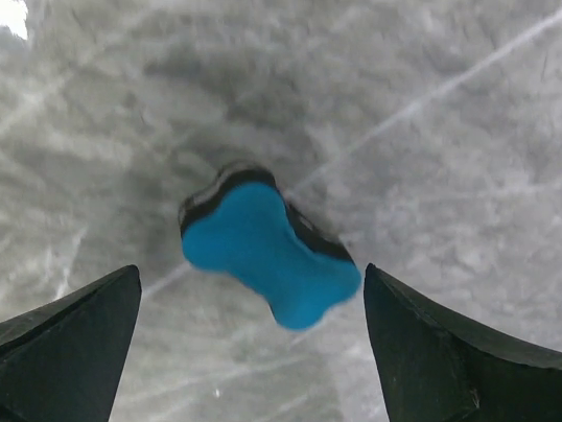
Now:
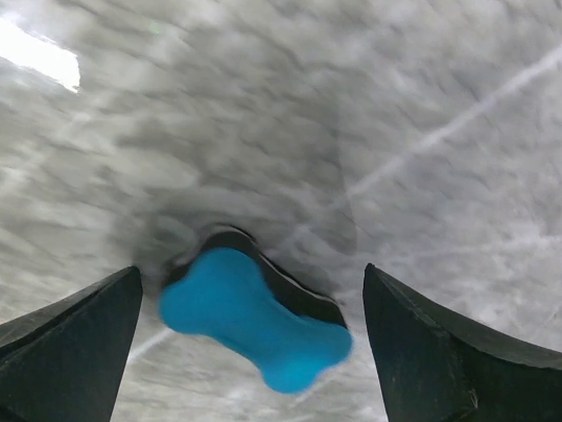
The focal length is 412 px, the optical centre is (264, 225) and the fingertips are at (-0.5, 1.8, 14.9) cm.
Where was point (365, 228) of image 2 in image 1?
[378, 171]
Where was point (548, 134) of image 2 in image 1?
[550, 86]
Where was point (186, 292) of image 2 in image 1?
[209, 230]
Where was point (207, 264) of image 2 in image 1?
[233, 200]
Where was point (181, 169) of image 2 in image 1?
[208, 103]
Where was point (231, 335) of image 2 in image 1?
[250, 273]
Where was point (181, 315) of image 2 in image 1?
[202, 252]
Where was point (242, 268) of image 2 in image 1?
[268, 205]
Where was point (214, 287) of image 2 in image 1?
[238, 224]
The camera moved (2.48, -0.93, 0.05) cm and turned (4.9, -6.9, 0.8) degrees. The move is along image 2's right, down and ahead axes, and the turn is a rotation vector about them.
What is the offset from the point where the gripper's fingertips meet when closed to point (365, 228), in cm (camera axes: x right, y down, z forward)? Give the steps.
Match in image 1: (378, 171)
Lens distortion: small
Corrected for the turn = (378, 171) rotated by (-4.9, 6.9, -0.8) degrees = (432, 203)
Disparity in x = 432 - 365 = 67 px
Pixels from centre = 432 - 264 = 168 px
Depth = (focal length · move right - pixels from centre · move ahead) / disparity = (412 · 2.48 - 168 · 0.05) / 67 = (1021.76 - 8.4) / 67 = 1013.36 / 67 = 15.1 cm
Right of the camera = (x - centre x) · depth / focal length = (365 - 264) · 15.1 / 412 = 3.7 cm
Down from the camera = (y - centre y) · depth / focal length = (228 - 225) · 15.1 / 412 = 0.1 cm
Offset = (right, down, depth) - fingertips = (3.7, 0.1, 15.1) - (-0.5, 1.8, 14.9) = (4.2, -1.7, 0.2) cm
Between the fingers? maybe
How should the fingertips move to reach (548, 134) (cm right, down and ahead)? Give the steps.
Match in image 1: (550, 86)
Lens distortion: small
Corrected for the turn = (550, 86) rotated by (-4.9, 6.9, -0.8) degrees = (619, 108)
Disparity in x = 619 - 548 = 71 px
Pixels from centre = 619 - 264 = 355 px
Depth = (focal length · move right - pixels from centre · move ahead) / disparity = (412 · 2.48 - 355 · 0.05) / 71 = (1021.76 - 17.75) / 71 = 1004.01 / 71 = 14.1 cm
Right of the camera ≈ 9.9 cm
Down from the camera ≈ -3.2 cm
Offset = (right, down, depth) - fingertips = (9.9, -3.2, 14.1) - (-0.5, 1.8, 14.9) = (10.4, -5.0, -0.8) cm
Between the fingers? no
